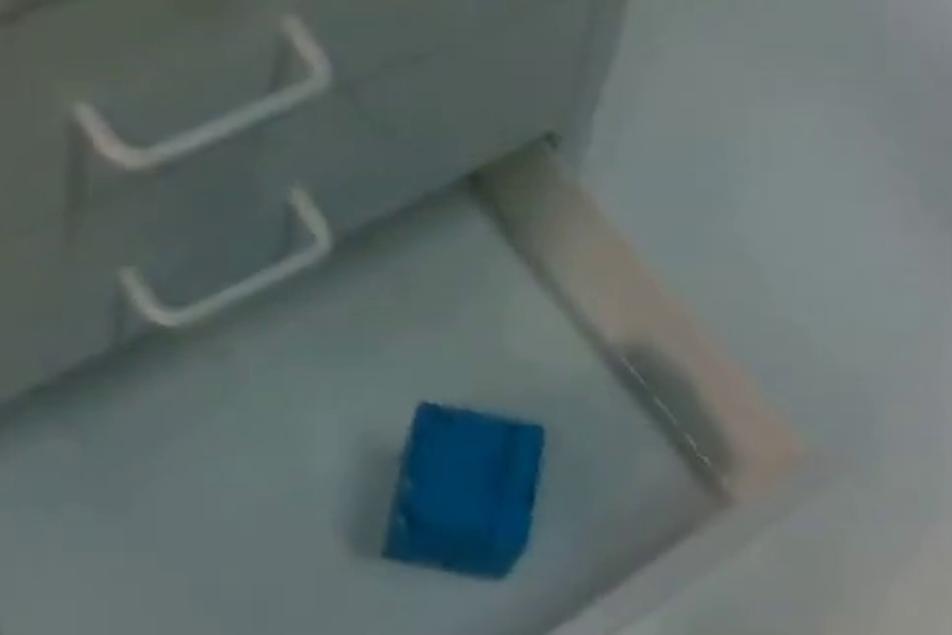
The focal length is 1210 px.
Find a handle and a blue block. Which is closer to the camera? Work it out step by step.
Handle: at (129, 155), depth ≈ 33.9 cm
Blue block: at (471, 463), depth ≈ 44.3 cm
Comparison: 33.9 < 44.3
Closer to the camera: handle
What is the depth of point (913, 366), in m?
0.55
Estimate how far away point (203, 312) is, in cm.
41.7
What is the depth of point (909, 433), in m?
0.53
